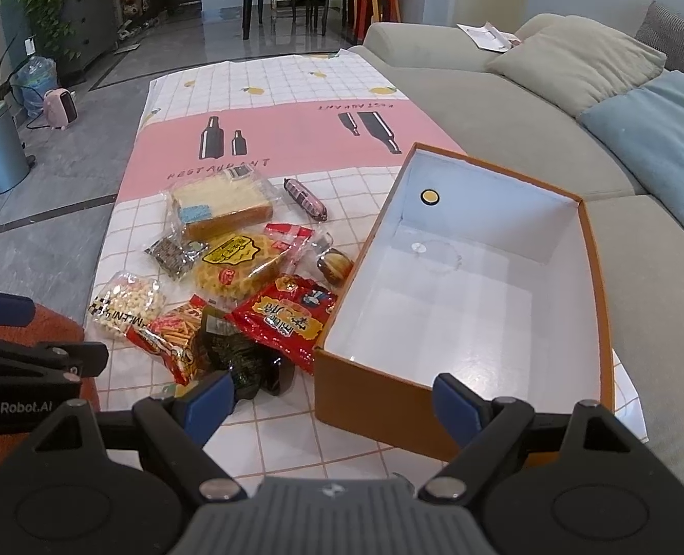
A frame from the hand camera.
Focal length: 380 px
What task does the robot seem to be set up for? Packing snacks into a box
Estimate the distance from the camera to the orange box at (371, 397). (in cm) It's 24.6 centimetres away.
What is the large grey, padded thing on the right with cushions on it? A sofa
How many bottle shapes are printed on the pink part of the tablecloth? Four
